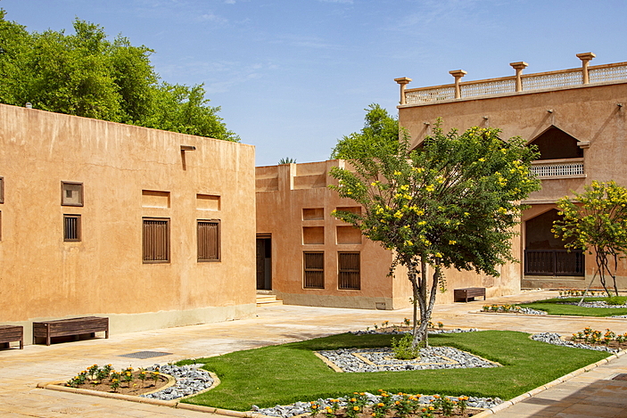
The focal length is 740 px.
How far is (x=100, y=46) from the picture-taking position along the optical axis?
43.8 metres

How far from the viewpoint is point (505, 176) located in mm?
14145

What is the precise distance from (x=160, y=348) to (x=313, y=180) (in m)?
12.2

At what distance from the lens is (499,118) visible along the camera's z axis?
1420 inches

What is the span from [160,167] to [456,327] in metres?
8.97

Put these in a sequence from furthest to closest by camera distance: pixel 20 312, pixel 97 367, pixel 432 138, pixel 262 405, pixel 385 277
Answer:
pixel 385 277, pixel 20 312, pixel 432 138, pixel 97 367, pixel 262 405

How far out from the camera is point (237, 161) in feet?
74.8

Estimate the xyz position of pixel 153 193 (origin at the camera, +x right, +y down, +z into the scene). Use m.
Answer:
(-4.29, -0.41, 20.31)

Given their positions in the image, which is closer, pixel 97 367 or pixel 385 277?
pixel 97 367

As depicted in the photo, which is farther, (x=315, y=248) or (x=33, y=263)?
(x=315, y=248)

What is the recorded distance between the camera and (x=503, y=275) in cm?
3115

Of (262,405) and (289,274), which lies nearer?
(262,405)

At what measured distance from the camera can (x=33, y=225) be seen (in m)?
17.2

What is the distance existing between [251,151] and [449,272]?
30.6ft

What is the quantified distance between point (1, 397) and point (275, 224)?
1749 centimetres

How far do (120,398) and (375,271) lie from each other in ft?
50.5

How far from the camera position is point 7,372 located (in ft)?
42.8

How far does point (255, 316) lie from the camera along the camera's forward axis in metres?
23.2

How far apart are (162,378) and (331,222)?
14.8 m

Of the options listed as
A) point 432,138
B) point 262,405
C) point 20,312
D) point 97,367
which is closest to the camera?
point 262,405

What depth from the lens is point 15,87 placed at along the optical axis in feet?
119

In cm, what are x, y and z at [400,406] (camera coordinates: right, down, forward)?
(105, 237, 880)

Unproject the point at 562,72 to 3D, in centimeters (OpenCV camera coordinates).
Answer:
(1172, -644, 3424)
